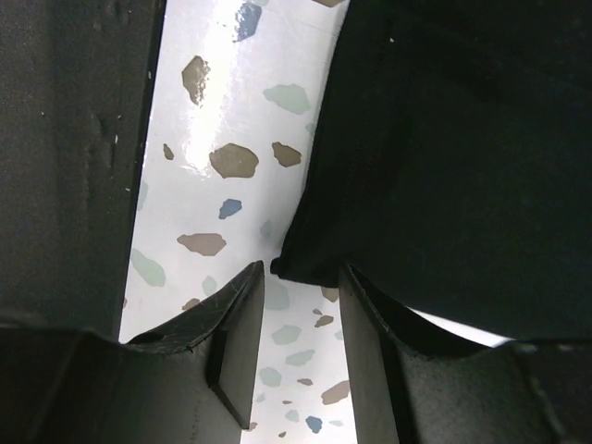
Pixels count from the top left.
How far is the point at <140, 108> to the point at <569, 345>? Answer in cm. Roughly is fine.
About 14 centimeters.
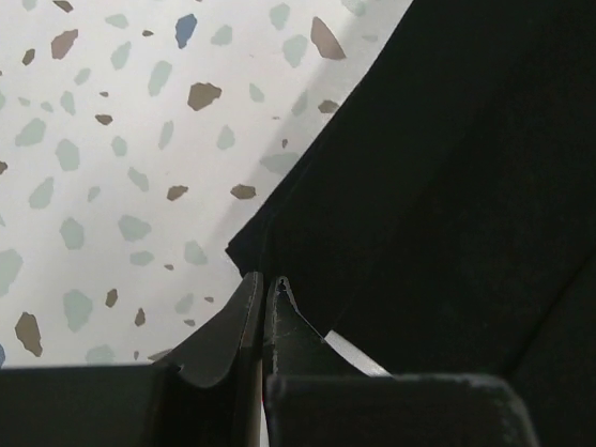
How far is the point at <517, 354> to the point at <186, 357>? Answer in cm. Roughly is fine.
About 18 centimeters.
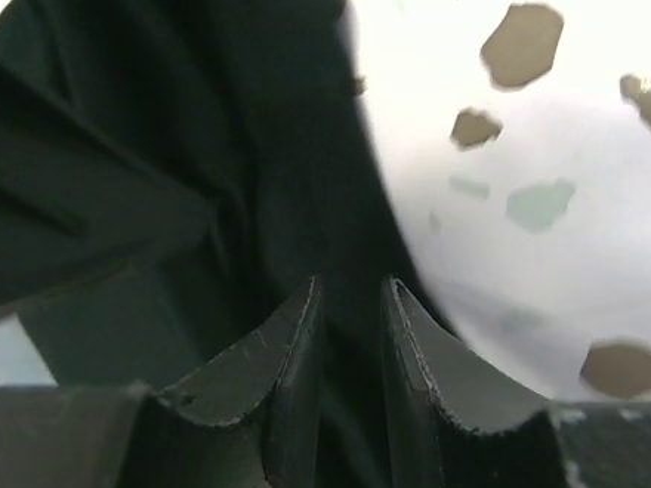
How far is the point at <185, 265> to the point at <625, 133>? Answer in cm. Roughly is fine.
About 14 centimeters.
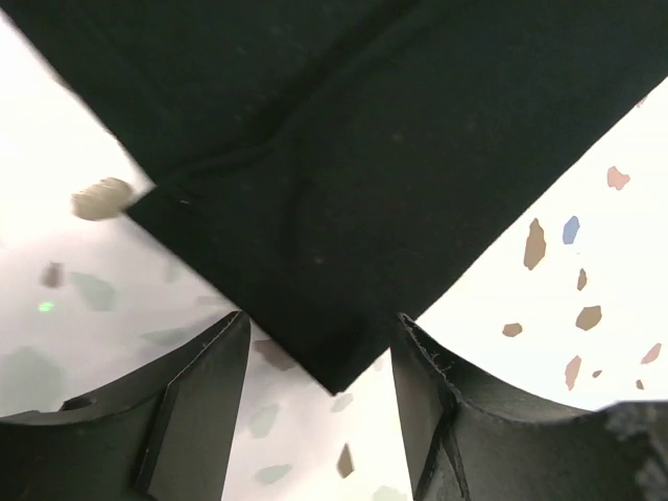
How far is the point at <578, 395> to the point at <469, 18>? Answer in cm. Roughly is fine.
About 22 centimeters.
